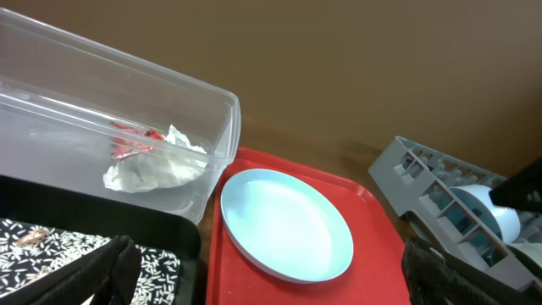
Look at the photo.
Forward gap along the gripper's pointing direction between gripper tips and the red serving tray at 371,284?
165 millimeters

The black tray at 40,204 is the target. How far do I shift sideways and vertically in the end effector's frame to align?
left 199 millimeters / down 71 millimeters

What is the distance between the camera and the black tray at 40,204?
235 millimeters

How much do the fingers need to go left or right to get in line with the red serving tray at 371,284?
right 126 millimeters

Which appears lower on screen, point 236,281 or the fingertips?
point 236,281

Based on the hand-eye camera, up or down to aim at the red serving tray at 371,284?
down

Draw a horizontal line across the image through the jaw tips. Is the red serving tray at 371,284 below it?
yes

